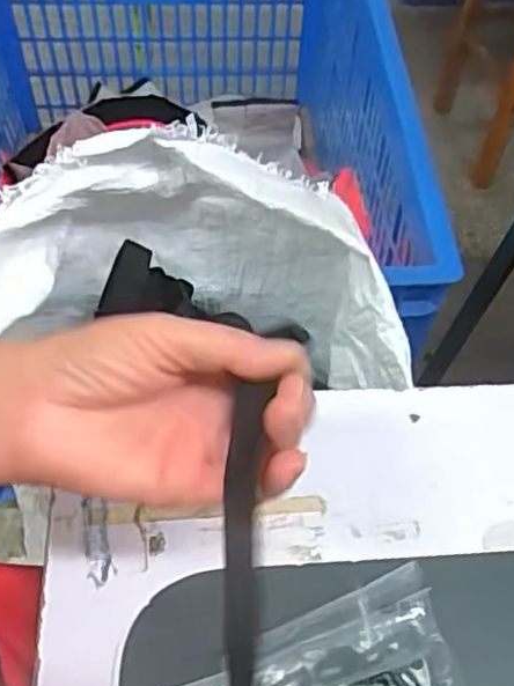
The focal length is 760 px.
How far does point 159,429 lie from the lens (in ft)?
1.00

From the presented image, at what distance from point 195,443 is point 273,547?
13.2 cm

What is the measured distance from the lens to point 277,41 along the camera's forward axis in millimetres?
1363

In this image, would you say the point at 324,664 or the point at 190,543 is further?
the point at 190,543

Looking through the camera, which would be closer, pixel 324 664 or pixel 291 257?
pixel 324 664

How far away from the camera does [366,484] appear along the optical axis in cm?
43.8

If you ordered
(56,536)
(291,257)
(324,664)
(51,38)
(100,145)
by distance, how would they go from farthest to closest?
(51,38), (291,257), (100,145), (56,536), (324,664)

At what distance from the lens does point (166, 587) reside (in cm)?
39.9

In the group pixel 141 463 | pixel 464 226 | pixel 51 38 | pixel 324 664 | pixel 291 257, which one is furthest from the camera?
pixel 464 226

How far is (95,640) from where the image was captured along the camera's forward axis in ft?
1.25

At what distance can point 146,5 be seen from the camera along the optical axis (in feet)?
4.26

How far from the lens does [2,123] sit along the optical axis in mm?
1277

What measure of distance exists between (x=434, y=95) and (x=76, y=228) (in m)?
1.24

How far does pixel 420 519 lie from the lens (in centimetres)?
42.6

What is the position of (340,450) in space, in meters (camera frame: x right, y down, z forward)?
(0.050, 0.064, 0.449)

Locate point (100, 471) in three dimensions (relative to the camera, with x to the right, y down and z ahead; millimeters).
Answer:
(-60, 49, 290)

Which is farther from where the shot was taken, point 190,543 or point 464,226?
point 464,226

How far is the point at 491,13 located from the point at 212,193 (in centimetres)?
115.9

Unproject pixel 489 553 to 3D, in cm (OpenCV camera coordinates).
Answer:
(12.9, 11.8, 41.6)

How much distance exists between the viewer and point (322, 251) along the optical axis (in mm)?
630

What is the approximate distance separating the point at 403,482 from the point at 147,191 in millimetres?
325

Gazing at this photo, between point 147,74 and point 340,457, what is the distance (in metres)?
1.13

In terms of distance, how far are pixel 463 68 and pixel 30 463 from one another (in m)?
1.56
